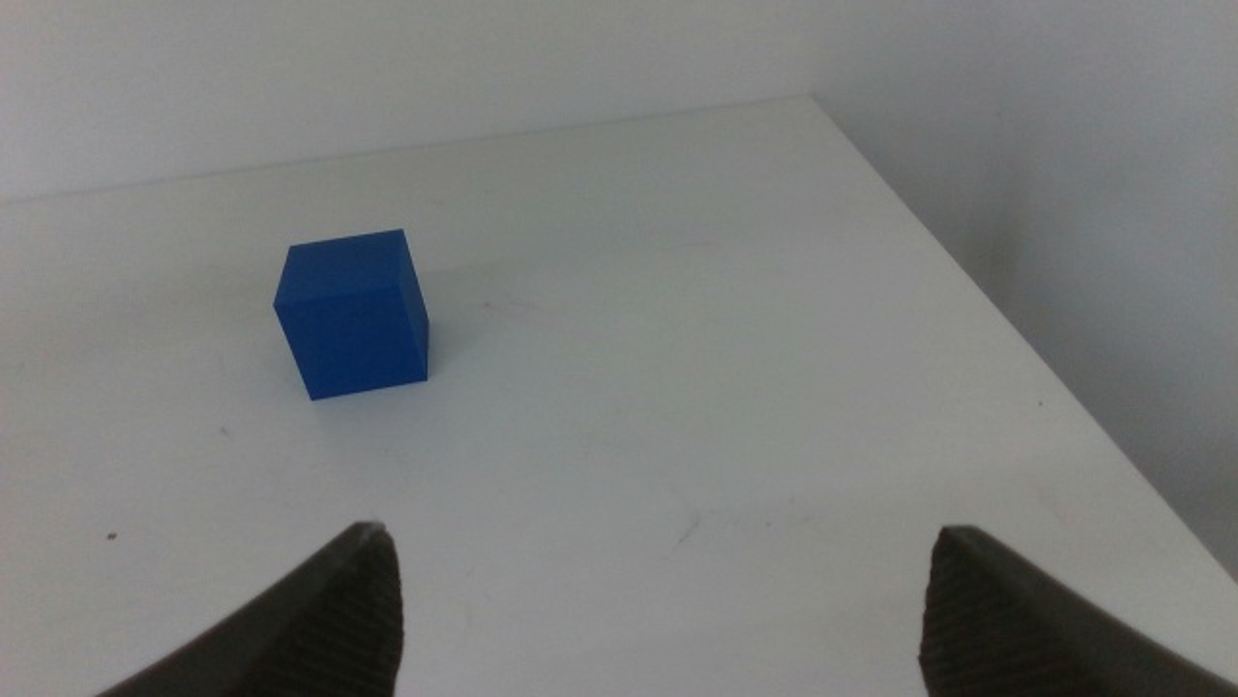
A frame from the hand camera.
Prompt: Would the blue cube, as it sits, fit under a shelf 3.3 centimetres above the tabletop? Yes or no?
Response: no

